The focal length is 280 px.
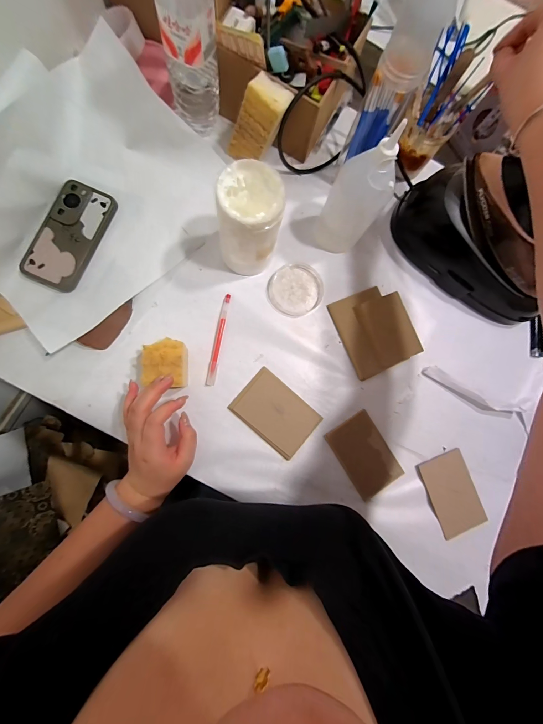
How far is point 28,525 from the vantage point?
2.011ft

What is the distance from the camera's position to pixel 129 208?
1.423 ft

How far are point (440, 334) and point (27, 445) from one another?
894mm

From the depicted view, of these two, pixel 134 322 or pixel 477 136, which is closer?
pixel 134 322

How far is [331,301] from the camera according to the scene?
1.511 ft

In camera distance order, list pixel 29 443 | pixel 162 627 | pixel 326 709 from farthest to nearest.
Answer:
pixel 29 443 → pixel 162 627 → pixel 326 709

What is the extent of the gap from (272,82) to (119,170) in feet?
0.854

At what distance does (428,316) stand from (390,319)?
0.307ft

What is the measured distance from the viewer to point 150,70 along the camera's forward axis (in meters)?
0.425

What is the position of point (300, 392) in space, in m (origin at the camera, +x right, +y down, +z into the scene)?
(0.047, 0.049, 0.439)

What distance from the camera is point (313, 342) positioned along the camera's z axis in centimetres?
44.8

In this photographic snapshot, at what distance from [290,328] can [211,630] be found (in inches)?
14.04

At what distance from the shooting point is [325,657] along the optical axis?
0.176m

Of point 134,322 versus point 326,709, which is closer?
point 326,709

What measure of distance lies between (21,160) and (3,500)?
2.100 ft

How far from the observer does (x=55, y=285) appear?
15.97 inches

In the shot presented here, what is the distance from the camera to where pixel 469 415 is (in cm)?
46.1

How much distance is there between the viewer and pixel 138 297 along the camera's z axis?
0.421 meters

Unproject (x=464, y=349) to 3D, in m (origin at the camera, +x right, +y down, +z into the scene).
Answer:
(0.327, -0.021, 0.472)

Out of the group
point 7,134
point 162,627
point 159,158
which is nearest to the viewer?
point 162,627

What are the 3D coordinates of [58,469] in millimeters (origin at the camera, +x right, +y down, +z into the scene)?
(-501, 253, 654)

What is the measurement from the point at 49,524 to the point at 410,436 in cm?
79.7

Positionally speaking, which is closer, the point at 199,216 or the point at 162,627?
the point at 162,627
